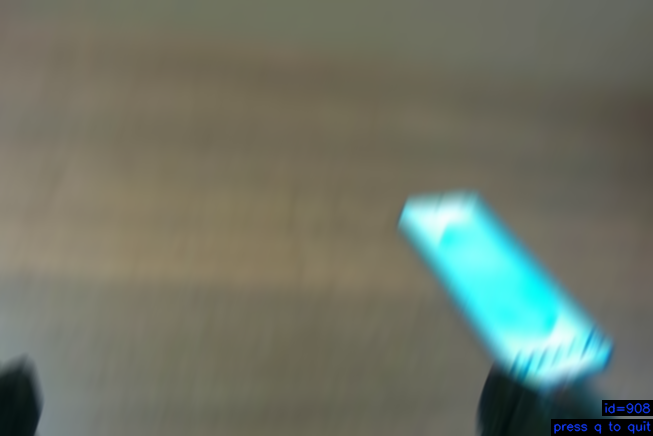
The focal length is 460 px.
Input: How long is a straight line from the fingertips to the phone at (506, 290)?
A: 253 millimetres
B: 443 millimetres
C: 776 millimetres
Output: A
